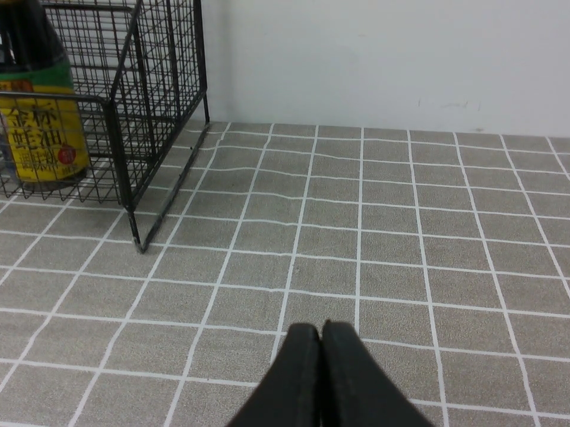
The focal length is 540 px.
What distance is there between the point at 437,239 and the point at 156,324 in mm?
232

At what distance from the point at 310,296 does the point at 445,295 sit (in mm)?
98

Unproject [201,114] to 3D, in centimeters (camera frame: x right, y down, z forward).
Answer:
(-9.7, -11.5, 63.5)

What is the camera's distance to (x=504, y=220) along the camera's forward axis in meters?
0.466

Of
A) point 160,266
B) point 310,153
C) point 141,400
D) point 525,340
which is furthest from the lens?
point 310,153

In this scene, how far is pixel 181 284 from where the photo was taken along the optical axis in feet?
1.287

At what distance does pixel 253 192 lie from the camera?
1.641 feet

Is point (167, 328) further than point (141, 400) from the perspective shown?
Yes

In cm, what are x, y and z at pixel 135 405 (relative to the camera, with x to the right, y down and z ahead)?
(-8.4, 10.8, 30.5)

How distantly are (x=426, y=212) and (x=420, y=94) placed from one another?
17.4cm

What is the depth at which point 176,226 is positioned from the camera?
455mm

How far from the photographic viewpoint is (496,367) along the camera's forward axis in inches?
13.10

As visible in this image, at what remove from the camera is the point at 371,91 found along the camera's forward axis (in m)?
0.590

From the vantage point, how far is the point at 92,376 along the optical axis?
319 millimetres

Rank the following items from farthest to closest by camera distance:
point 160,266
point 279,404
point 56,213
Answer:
point 56,213
point 160,266
point 279,404

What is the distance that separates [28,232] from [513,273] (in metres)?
0.383

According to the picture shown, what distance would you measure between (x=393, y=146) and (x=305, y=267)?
233mm

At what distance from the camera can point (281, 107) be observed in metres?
0.612

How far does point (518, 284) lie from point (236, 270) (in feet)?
0.693

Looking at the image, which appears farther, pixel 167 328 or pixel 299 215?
pixel 299 215

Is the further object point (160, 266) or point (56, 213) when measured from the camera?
point (56, 213)

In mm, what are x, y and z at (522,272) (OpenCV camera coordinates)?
(183, 46, 410)

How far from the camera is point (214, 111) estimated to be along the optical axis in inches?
24.70
